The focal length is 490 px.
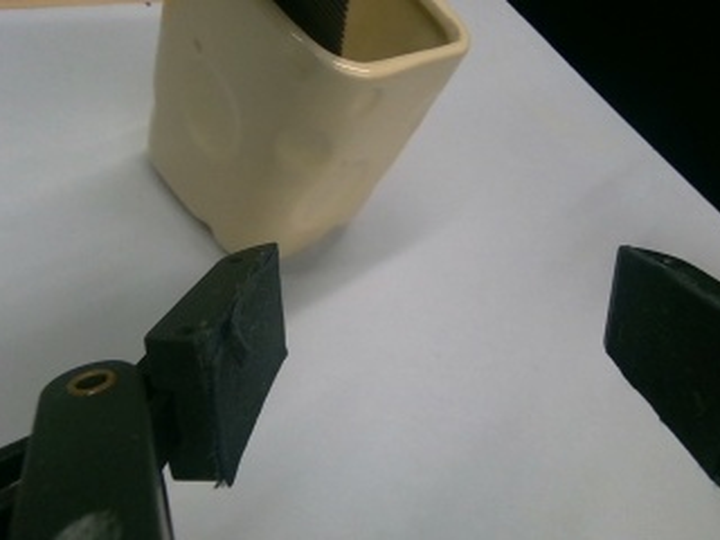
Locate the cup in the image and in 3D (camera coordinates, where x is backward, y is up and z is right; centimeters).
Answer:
(291, 124), at (-15.1, 4.4, -2.1)

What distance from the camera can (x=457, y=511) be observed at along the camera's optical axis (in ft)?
0.646

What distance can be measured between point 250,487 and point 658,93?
828 millimetres

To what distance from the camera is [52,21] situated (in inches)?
9.80

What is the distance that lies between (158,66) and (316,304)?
0.366ft

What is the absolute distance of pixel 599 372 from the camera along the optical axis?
274 millimetres

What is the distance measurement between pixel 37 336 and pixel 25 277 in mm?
23

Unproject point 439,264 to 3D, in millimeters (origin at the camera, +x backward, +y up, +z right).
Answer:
(-267, 3, 44)

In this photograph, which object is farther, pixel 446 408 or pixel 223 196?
pixel 446 408

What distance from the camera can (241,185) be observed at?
18.0cm

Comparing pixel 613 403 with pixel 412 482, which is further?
pixel 613 403

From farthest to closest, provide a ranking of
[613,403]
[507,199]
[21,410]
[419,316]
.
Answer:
[507,199] → [613,403] → [419,316] → [21,410]

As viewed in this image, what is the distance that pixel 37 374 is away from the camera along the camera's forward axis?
0.545 feet

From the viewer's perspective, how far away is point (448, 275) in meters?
0.265

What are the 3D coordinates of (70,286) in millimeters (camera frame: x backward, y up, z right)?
(-185, -6, -105)

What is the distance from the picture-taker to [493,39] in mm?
452

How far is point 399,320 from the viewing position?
0.236 metres

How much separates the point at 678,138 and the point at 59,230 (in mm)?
801
